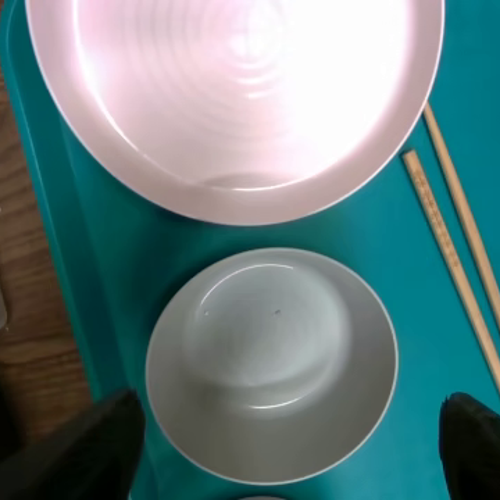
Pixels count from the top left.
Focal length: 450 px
1. Does the ray from the fingers go within 4 centimeters of the white bowl @ (272, 361)? Return JSON.
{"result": false}
2. distance camera the white bowl @ (272, 361)
(Unit: cm) Return JSON.
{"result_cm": 25.6}
